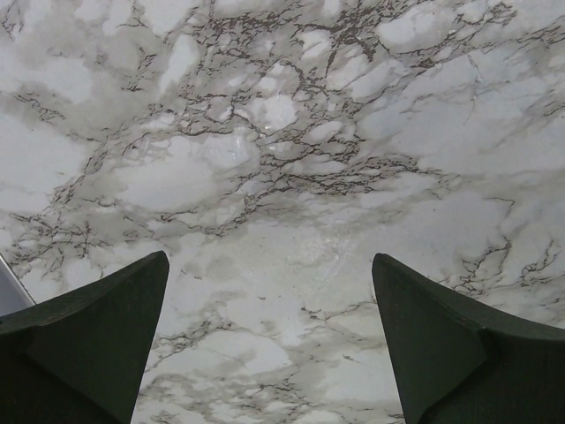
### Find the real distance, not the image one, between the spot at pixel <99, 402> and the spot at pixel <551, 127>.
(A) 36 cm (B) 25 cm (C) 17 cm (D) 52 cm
B

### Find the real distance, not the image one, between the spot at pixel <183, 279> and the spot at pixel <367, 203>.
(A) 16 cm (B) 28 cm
A

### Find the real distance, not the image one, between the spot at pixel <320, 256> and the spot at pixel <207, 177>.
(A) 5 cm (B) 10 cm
B

